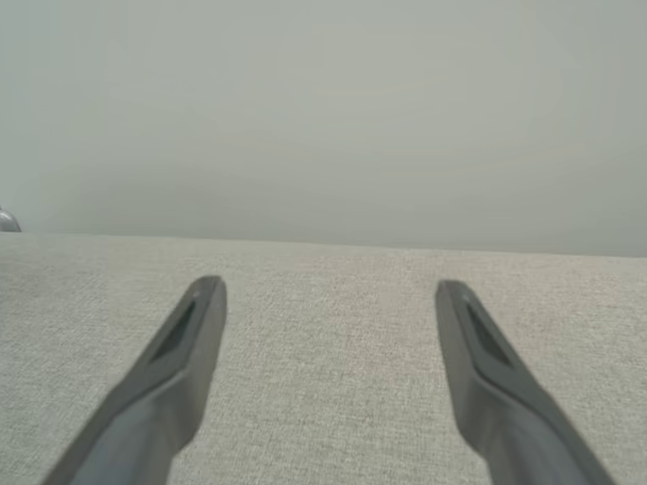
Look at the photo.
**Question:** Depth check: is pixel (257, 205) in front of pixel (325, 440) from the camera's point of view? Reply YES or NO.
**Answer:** NO

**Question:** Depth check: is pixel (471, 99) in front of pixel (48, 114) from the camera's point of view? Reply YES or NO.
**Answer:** YES

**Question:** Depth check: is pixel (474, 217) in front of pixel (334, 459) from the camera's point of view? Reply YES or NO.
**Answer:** NO

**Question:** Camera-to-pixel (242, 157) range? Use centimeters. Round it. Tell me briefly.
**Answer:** 64 centimeters, roughly.

